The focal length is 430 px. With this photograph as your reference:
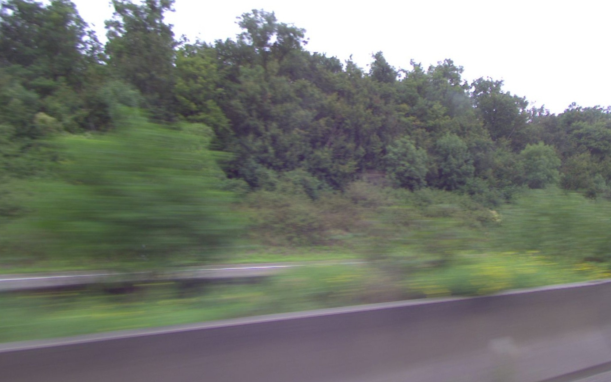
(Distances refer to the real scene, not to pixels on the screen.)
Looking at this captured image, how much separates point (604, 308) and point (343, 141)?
119 ft

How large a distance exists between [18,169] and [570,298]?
30.6 metres

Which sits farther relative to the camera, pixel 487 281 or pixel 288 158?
pixel 288 158

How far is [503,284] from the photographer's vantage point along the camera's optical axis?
3872 millimetres

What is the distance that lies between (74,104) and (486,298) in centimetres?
3738

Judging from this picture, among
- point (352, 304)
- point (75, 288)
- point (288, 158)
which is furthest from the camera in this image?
point (288, 158)

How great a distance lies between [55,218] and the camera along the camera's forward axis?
12.6 feet

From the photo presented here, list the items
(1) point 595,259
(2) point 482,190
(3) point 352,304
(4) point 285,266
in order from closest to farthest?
(3) point 352,304 < (4) point 285,266 < (1) point 595,259 < (2) point 482,190

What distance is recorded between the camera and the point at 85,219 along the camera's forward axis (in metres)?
3.82

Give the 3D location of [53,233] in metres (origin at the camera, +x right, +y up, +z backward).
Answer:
(-2.22, -0.36, -3.96)

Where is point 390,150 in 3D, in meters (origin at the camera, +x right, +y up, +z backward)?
(7.80, 3.48, -39.34)

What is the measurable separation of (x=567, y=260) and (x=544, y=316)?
2.09 metres

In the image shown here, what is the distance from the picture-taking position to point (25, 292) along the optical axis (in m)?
3.34

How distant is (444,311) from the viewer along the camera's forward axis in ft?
11.8

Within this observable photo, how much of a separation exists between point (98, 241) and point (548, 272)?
4322 mm

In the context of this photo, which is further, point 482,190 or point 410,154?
point 482,190

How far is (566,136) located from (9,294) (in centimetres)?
7524

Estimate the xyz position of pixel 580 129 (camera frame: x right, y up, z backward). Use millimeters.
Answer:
(41649, 8970, -64101)

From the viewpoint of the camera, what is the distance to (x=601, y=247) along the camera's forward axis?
5.05 meters

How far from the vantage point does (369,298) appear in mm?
3752

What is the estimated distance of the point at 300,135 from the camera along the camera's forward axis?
121 ft

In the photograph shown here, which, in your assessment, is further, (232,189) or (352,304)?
(232,189)

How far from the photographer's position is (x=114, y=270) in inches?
149
